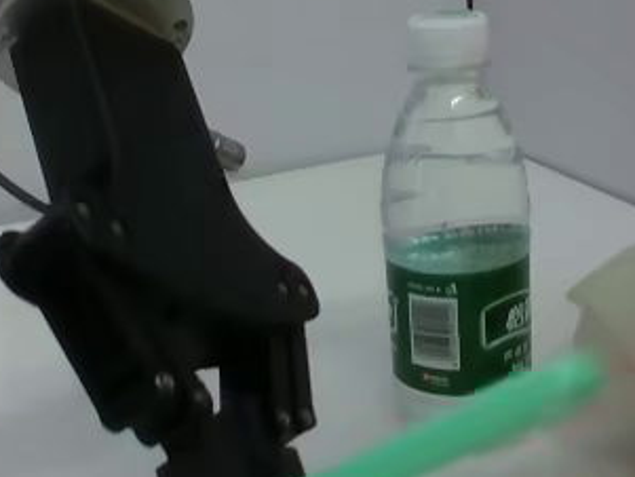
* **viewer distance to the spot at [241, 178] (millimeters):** 950
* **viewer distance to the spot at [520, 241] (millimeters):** 516
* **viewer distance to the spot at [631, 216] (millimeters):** 803
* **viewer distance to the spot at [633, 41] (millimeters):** 786
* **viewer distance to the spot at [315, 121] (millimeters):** 961
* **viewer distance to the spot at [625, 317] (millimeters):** 552
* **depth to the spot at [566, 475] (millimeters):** 518
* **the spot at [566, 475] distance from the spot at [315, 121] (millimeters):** 490
